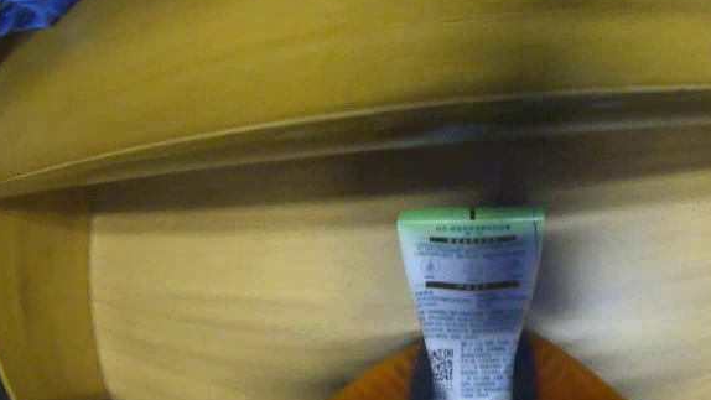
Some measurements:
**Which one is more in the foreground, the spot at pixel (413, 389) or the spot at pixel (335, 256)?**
the spot at pixel (413, 389)

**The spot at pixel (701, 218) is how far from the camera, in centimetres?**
approx. 11.2 centimeters

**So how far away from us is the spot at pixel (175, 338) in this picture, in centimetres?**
approx. 18.5 centimeters

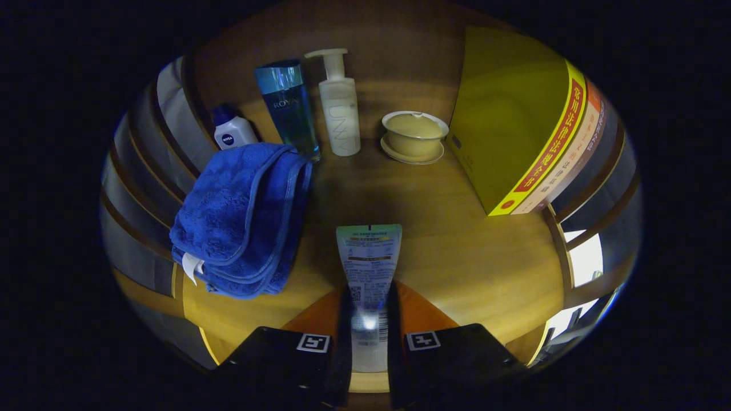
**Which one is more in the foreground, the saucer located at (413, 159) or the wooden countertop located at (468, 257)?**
the wooden countertop

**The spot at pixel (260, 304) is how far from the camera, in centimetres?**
approx. 13.9 centimeters

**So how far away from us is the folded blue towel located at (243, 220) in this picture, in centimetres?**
approx. 12.0 centimeters

